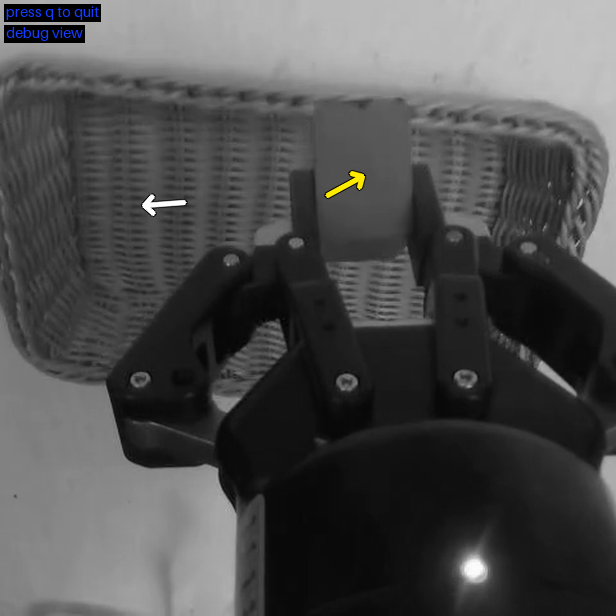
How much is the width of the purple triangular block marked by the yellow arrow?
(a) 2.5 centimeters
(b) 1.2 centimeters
(a)
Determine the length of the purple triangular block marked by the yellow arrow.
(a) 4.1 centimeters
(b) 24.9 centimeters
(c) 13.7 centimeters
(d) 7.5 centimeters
(a)
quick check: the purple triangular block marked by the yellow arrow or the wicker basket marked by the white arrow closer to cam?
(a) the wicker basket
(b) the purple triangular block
(b)
